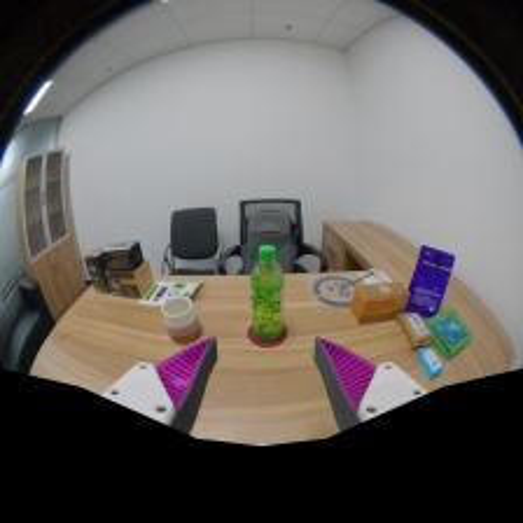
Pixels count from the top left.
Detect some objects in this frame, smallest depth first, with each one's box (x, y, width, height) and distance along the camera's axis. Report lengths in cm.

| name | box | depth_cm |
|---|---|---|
| brown snack packet | [397, 313, 37, 37] | 36.8 |
| green plastic bottle | [250, 245, 35, 96] | 36.9 |
| white and pink cup | [161, 297, 42, 46] | 38.0 |
| purple pouch | [404, 245, 51, 73] | 40.1 |
| orange cardboard box | [350, 283, 59, 39] | 41.8 |
| black box | [100, 240, 42, 31] | 50.1 |
| black box | [84, 247, 21, 31] | 51.1 |
| black box | [105, 262, 49, 37] | 53.2 |
| black box | [91, 276, 19, 18] | 54.8 |
| wooden cabinet | [322, 222, 45, 49] | 111.7 |
| black office chair | [217, 198, 112, 75] | 122.2 |
| black office chair | [161, 208, 58, 68] | 146.2 |

